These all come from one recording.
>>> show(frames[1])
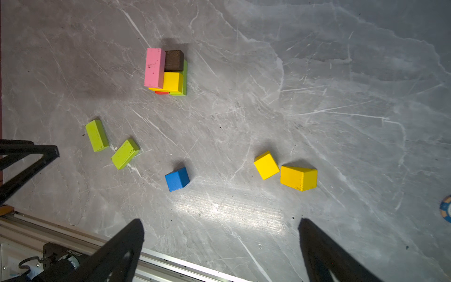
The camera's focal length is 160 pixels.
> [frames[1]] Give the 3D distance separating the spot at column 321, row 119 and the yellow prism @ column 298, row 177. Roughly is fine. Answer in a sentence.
The straight-line distance between the spot at column 321, row 119 and the yellow prism @ column 298, row 177 is 4 inches.
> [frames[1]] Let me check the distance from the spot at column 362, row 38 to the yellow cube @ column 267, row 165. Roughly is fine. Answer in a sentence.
Going straight from the spot at column 362, row 38 to the yellow cube @ column 267, row 165 covers 9 inches.
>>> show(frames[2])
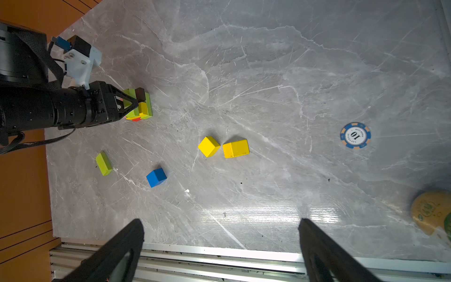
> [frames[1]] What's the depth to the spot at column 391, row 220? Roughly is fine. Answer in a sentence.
Relative to the camera, the spot at column 391, row 220 sits at a depth of 9 inches.
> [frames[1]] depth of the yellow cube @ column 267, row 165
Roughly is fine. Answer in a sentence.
The estimated depth of the yellow cube @ column 267, row 165 from the camera is 10 inches.
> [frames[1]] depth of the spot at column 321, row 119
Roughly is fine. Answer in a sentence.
The distance from the camera to the spot at column 321, row 119 is 10 inches.
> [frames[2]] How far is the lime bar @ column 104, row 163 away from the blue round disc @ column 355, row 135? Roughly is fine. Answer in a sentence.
The actual distance between the lime bar @ column 104, row 163 and the blue round disc @ column 355, row 135 is close to 24 inches.
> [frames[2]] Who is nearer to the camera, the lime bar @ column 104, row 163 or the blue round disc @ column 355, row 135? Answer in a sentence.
Of the lime bar @ column 104, row 163 and the blue round disc @ column 355, row 135, the camera is closer to the blue round disc.
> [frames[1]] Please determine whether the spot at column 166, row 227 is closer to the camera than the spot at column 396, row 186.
no
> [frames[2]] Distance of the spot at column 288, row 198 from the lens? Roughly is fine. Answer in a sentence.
The spot at column 288, row 198 has a depth from the camera of 12 inches.
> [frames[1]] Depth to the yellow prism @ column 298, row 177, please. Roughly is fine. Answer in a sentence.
The depth of the yellow prism @ column 298, row 177 is 9 inches.
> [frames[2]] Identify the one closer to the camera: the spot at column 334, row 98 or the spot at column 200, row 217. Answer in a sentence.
Of the spot at column 200, row 217 and the spot at column 334, row 98, the one nearer the lens is the spot at column 334, row 98.
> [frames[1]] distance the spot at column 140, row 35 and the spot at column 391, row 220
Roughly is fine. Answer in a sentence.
The segment joining the spot at column 140, row 35 and the spot at column 391, row 220 has a length of 21 inches.
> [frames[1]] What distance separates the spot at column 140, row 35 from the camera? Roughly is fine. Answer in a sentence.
The spot at column 140, row 35 sits 13 inches from the camera.
